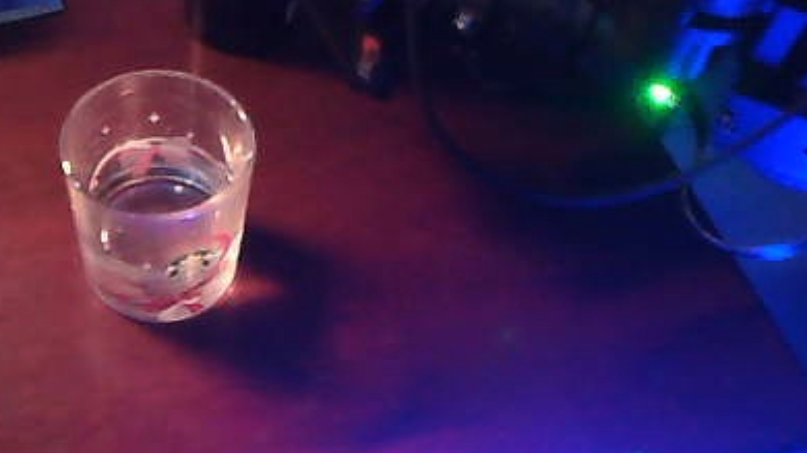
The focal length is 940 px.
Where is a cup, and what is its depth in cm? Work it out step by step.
Location: (158, 145)
Edge pixels: (158, 71), (158, 321)
Size in pixels = 321 - 71 = 250 px
True size ~ 11.2 cm
Depth = focal length * true size / size in pixels = 940 * 11.2 / 250 = 42.1 cm
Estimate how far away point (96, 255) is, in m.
0.397
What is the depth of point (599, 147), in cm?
52.2
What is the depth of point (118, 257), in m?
0.386
